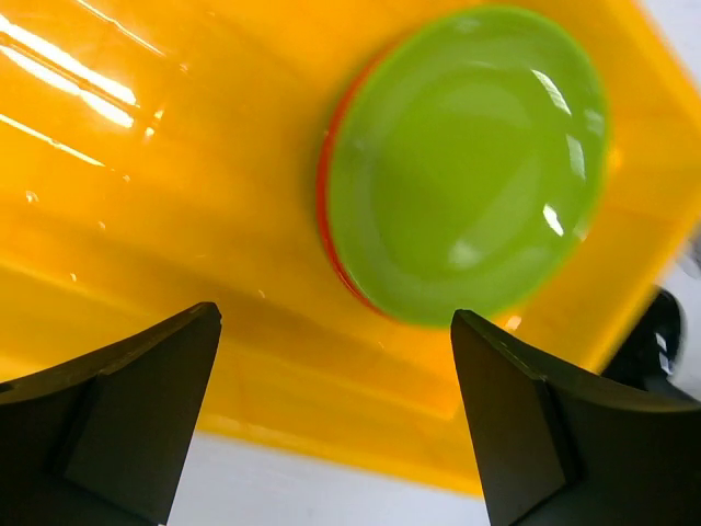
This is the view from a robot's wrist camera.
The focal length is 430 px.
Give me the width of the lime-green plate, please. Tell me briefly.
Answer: Around 15.3 centimeters across.
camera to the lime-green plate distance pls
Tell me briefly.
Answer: Estimated at 22.1 centimeters.
